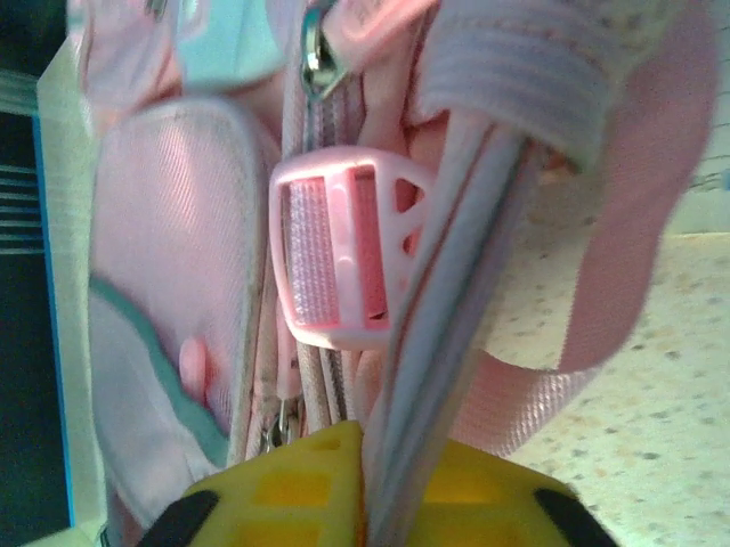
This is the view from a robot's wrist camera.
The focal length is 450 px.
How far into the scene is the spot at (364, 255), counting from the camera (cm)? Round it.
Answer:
~10 cm
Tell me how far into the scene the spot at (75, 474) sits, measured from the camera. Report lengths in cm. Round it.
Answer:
~54 cm
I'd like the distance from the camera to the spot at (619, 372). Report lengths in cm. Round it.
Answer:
~13 cm
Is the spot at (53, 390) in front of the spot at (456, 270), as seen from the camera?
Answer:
No
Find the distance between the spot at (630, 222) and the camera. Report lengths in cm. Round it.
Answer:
~13 cm
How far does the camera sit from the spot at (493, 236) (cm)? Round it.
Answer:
~6 cm
